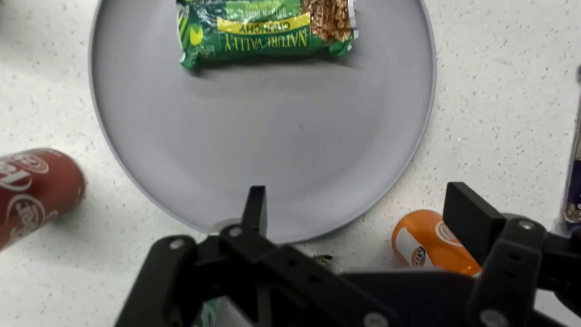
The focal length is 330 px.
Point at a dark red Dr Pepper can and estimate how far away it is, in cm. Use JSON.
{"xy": [38, 191], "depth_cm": 22.2}
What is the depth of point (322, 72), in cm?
27.1
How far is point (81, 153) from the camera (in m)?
0.272
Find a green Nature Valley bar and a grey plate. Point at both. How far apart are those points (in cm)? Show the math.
Green Nature Valley bar: at (268, 33), depth ≈ 23.7 cm
Grey plate: at (282, 131), depth ≈ 27.8 cm
Offset across the image ≈ 6.7 cm
Depth offset = 27.8 - 23.7 = 4.1 cm
Straight-line distance = √(offset across the image² + depth offset²) = √(6.7² + 4.1²) = 7.9 cm
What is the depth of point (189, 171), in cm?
27.7
